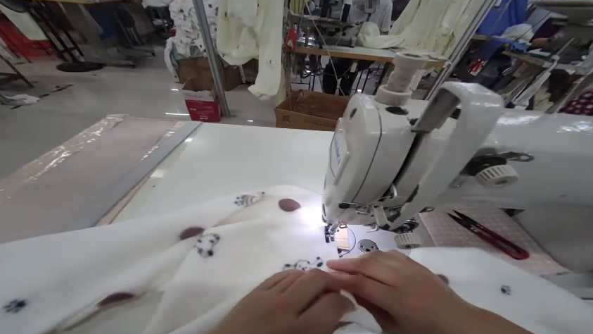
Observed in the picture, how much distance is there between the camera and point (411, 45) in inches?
68.61

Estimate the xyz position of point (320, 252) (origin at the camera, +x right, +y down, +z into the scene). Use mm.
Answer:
(30, 136, 249)

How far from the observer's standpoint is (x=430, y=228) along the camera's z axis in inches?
11.27

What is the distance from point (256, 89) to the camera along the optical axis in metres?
0.93

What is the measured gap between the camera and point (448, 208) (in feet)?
1.02

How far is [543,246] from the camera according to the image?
248 mm

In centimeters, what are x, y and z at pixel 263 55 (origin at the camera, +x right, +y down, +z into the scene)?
(-11.1, -50.7, 87.6)

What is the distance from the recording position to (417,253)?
0.843 ft

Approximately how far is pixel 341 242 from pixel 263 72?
875 millimetres

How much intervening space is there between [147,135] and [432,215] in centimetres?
53.6

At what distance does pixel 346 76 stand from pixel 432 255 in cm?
166.4

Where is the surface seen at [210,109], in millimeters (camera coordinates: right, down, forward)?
(-662, -572, 1891)

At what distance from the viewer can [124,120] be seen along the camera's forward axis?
1.665 ft

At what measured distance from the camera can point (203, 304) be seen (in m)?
0.18

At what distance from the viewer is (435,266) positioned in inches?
9.48
